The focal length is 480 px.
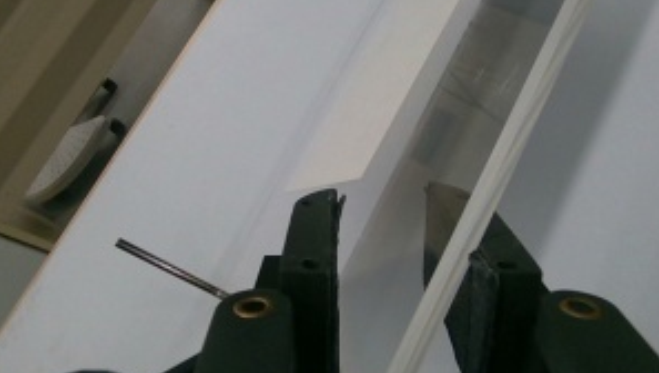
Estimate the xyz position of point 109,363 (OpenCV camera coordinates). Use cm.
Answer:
(-15.1, 12.1, 32.8)

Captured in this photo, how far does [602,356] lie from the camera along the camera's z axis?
0.191 feet

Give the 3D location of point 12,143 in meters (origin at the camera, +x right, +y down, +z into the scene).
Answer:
(-0.825, -0.112, 1.267)

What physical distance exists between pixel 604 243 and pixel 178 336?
24.6cm

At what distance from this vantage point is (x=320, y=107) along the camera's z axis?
33.4 cm

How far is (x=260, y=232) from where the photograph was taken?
0.307m

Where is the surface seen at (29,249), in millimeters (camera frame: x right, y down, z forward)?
(-817, 173, 1319)

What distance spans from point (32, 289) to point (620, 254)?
0.458 meters

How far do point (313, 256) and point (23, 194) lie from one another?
1479 millimetres

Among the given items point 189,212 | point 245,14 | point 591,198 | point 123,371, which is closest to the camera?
point 591,198

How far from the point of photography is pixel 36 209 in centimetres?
182.3

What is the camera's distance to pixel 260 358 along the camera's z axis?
60 mm

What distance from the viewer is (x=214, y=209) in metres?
0.344

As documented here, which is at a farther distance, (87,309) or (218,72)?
(218,72)

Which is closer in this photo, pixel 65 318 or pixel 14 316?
pixel 65 318

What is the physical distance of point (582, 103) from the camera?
230 millimetres

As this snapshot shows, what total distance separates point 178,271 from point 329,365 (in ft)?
0.883

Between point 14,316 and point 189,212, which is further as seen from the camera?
point 14,316

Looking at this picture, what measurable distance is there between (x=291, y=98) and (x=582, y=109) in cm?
19.7

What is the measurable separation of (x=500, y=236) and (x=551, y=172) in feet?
0.506

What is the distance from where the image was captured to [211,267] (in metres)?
0.316

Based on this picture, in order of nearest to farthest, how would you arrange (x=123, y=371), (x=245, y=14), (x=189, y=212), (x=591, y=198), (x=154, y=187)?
(x=591, y=198)
(x=123, y=371)
(x=189, y=212)
(x=154, y=187)
(x=245, y=14)

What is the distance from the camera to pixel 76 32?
1.317m
